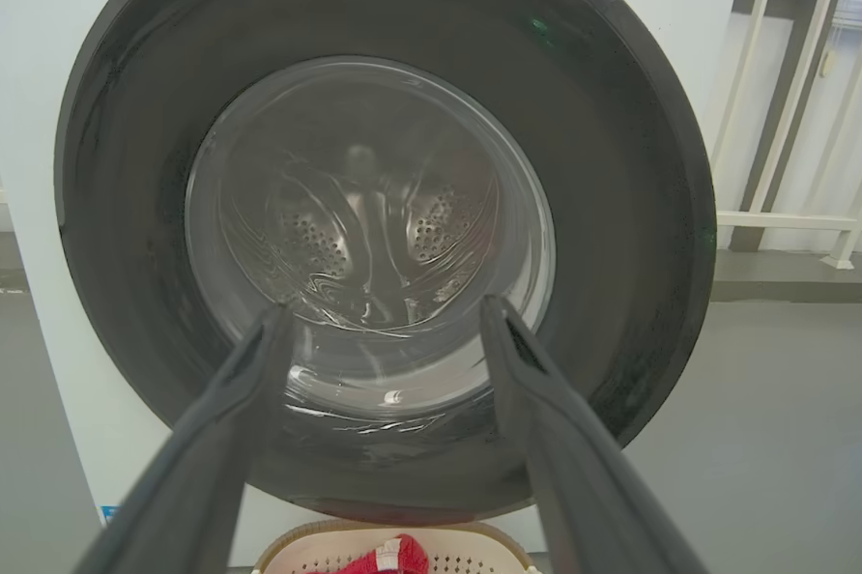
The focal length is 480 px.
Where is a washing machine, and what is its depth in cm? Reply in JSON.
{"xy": [347, 93], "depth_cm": 35.1}
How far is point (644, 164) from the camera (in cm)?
27.1
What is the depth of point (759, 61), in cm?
110.2
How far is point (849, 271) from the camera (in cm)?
116.3
